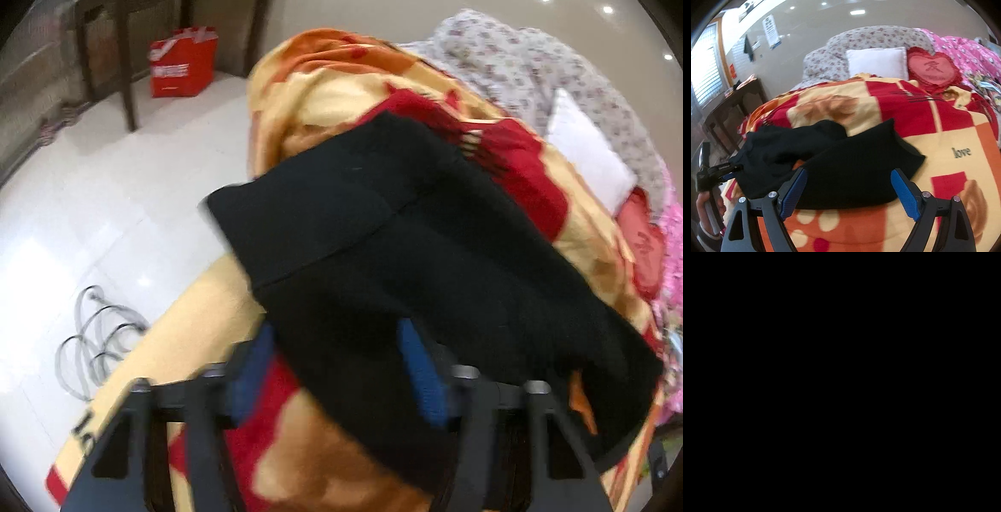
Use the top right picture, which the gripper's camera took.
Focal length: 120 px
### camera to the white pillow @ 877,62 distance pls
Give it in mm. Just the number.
607

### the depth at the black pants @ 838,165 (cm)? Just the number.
15.6

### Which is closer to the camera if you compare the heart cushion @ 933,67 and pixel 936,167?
pixel 936,167

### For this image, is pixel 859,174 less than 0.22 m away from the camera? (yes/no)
yes

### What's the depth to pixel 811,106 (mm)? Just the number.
300

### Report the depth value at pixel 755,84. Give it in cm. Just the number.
118.5

